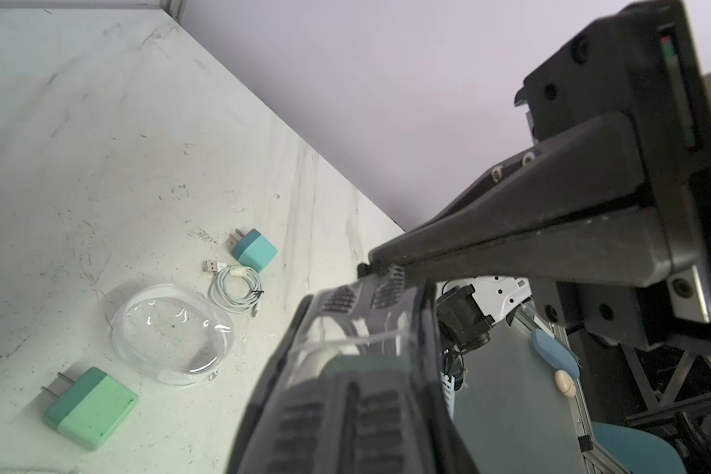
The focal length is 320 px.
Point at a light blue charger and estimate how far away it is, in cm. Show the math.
Position in the image: (253, 251)
Edge pixels: (240, 238), (267, 264)
Apparent span = sqrt((267 - 240)**2 + (264 - 238)**2) = 37 px
Actual span ~ 4.8 cm
Distance = focal length * actual span / apparent span = 320 * 4.8 / 37 = 41.5 cm
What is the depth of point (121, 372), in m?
0.295
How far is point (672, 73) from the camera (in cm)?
8.8
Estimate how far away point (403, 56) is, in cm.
63.5
